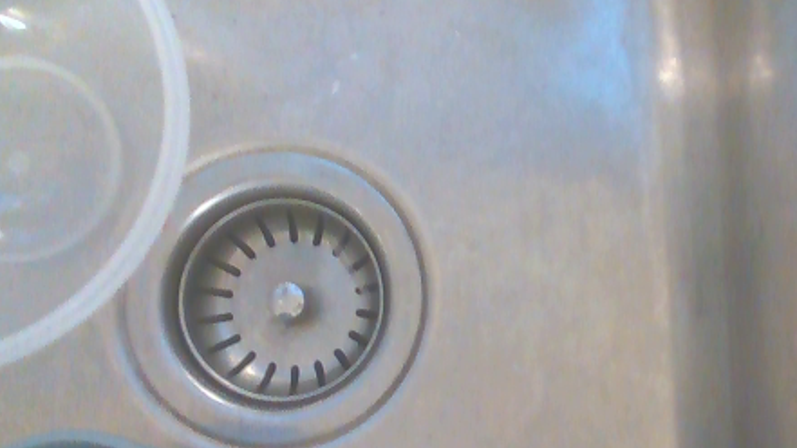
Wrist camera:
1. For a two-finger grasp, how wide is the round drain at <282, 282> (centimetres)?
7.6 cm
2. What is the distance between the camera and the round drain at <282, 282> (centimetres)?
40.9 cm
